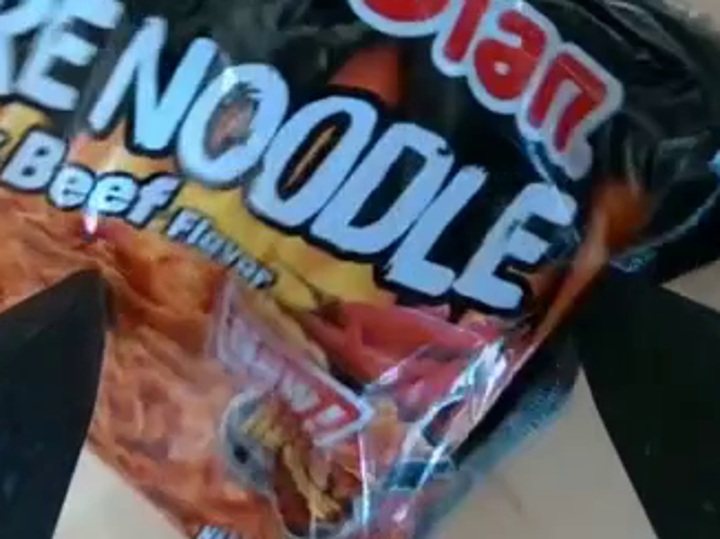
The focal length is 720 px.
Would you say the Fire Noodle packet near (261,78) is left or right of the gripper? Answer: Left.
